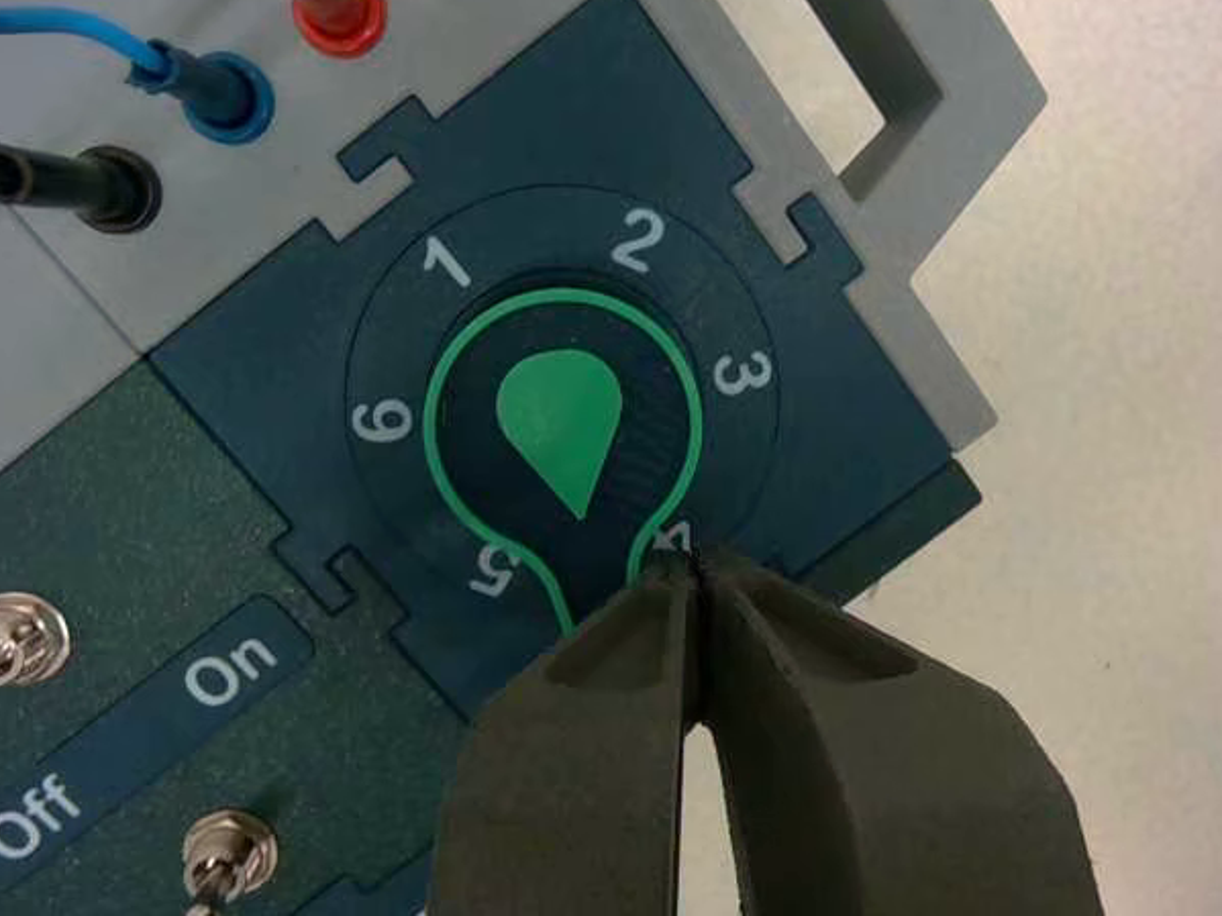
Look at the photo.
Is the knob too wide relative to a 2 centimetres gripper opening?

Yes

right or left: where does the grey handle have to go to get to the knob?

left

Regarding the picture, is the knob down or up from the grey handle?

down

